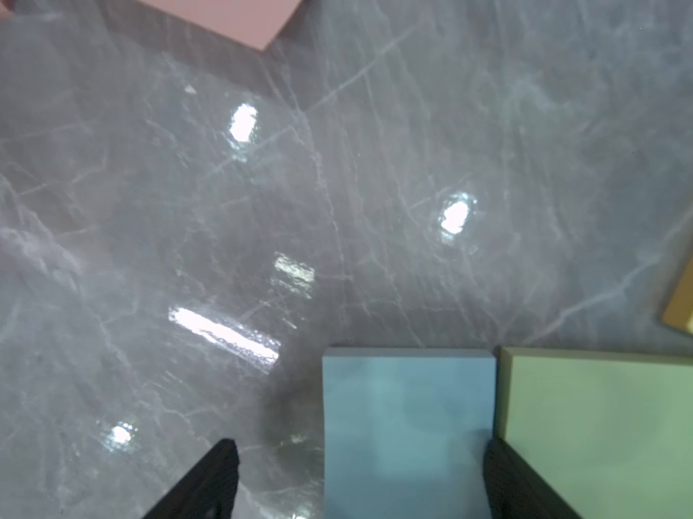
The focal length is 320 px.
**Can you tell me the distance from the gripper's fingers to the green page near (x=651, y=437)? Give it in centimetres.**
8.4

